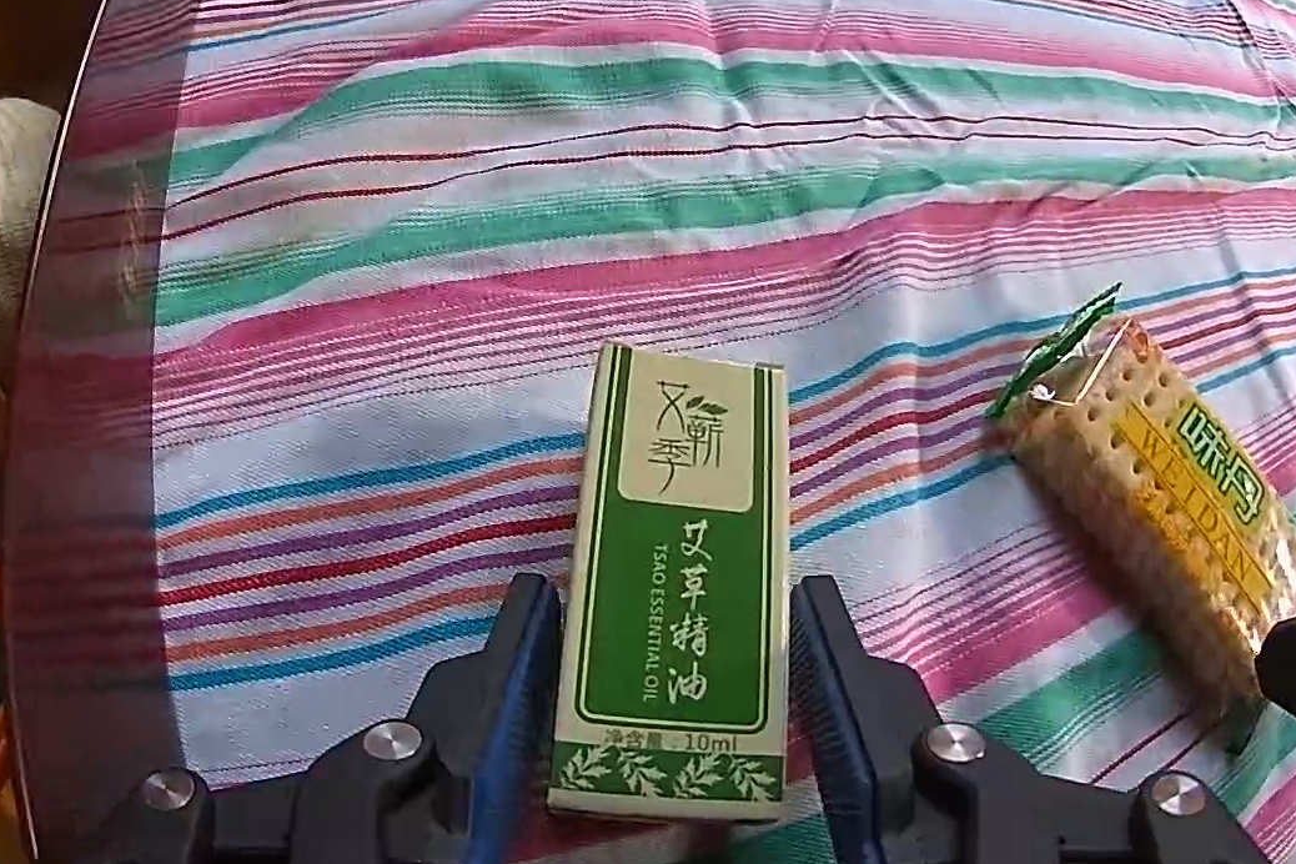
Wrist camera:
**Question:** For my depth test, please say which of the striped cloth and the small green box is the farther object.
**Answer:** striped cloth

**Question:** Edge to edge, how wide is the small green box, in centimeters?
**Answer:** 3.0

